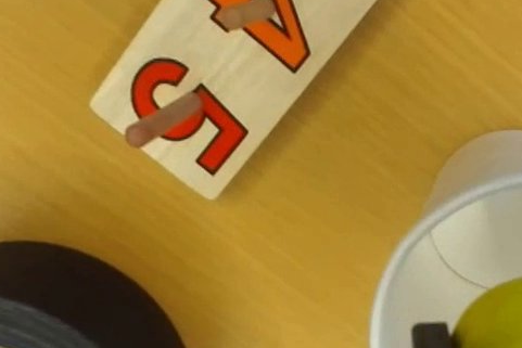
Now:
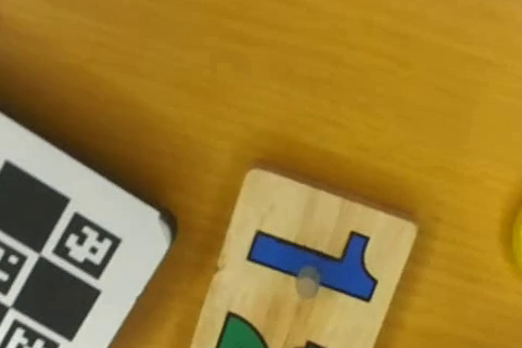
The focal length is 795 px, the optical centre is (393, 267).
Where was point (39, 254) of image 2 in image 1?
out of view
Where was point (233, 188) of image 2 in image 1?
out of view
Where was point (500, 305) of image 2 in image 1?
out of view
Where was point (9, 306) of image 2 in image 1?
out of view
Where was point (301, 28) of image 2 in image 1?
out of view
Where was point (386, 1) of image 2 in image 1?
out of view
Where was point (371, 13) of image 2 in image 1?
out of view
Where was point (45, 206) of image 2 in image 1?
out of view
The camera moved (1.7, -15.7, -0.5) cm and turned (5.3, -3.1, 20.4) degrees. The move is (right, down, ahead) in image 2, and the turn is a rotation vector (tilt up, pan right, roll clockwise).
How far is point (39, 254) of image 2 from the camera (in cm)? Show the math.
Match in image 1: out of view, so can't triangulate
Estimated depth ≈ 23.1 cm
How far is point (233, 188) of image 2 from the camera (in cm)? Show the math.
Match in image 1: out of view, so can't triangulate
Estimated depth ≈ 24.5 cm
